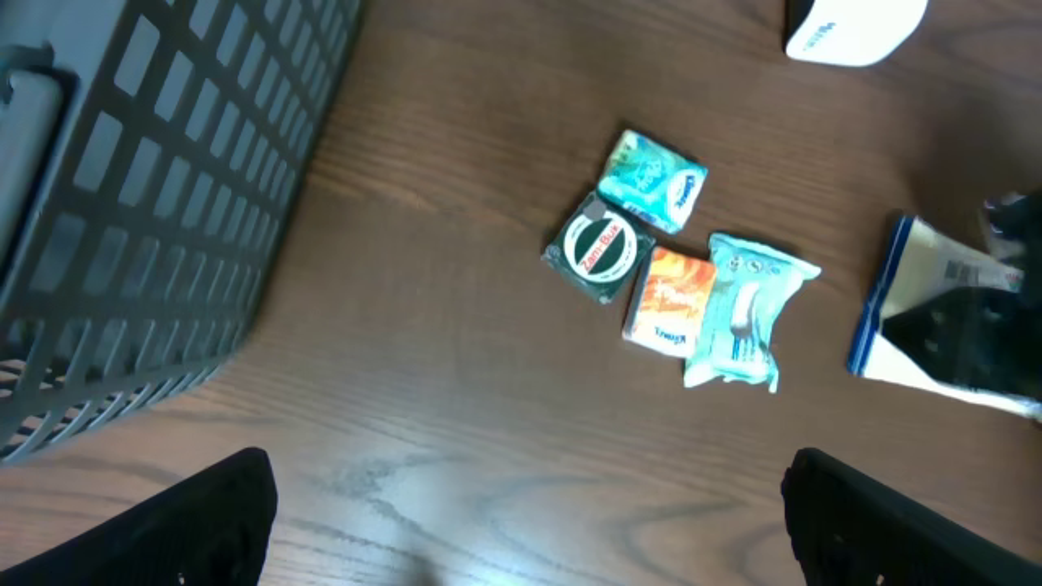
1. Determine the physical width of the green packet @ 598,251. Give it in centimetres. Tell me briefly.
Something like 6.5 cm.
